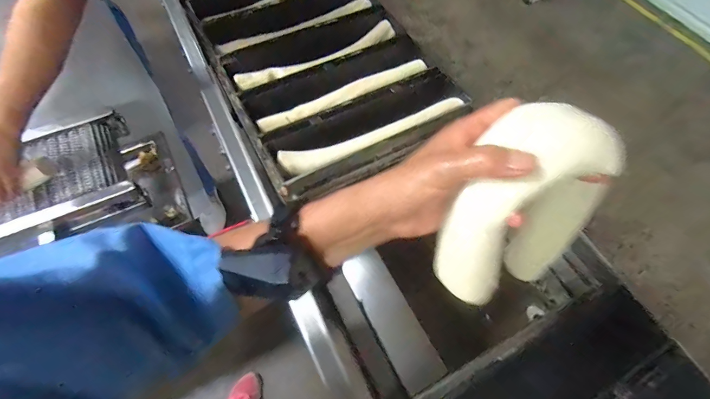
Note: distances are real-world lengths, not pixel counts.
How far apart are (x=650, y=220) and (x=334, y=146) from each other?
6.116 ft

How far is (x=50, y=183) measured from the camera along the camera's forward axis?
25.37 inches

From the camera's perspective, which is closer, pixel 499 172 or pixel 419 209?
pixel 499 172

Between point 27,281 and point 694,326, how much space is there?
2013 mm

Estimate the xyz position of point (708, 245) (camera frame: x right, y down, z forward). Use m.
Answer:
(1.521, 0.197, 1.525)

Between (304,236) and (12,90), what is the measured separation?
0.603 metres

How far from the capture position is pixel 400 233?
0.265 metres

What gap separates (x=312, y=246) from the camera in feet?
0.890

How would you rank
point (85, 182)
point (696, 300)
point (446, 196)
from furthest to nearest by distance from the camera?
point (696, 300), point (85, 182), point (446, 196)

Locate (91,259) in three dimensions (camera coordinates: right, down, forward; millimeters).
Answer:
(-163, 37, 219)

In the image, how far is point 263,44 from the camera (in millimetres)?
720

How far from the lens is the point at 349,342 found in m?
0.536

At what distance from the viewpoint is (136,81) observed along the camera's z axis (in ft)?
2.619

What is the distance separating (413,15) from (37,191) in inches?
80.62

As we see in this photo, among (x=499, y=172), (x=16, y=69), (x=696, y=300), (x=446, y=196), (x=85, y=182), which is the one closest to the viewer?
(x=499, y=172)

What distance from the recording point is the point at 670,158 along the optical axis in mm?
1779

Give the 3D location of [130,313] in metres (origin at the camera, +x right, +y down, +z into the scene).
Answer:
(-0.144, 0.073, 0.228)

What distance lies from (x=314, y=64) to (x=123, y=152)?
0.503 metres

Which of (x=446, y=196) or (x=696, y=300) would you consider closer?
(x=446, y=196)

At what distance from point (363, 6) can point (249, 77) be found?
0.301 metres

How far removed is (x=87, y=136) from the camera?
70.9cm

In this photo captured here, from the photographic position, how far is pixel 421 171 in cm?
23.6

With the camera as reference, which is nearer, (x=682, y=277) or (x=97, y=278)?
(x=97, y=278)
